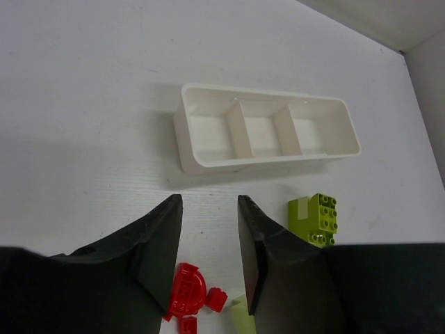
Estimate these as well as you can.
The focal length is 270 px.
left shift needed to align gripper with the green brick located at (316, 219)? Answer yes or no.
No.
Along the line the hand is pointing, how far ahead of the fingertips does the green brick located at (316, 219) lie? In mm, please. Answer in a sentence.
The forward offset of the green brick located at (316, 219) from the gripper's fingertips along the gripper's axis is 86 millimetres.
